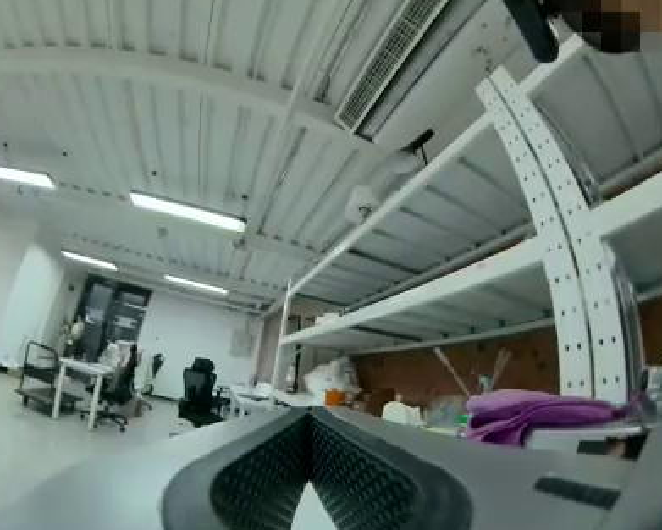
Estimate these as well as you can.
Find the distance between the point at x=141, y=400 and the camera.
3.13 metres from the camera.

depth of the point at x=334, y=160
I'd say 2.17 metres.

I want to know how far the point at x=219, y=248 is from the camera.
Depth: 3.81 metres.

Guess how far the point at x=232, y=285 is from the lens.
Its depth is about 4.84 metres.

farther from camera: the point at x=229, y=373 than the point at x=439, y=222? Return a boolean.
true

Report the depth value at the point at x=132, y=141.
About 1.88 metres.

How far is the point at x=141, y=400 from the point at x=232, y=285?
It comes to 2.69 metres.

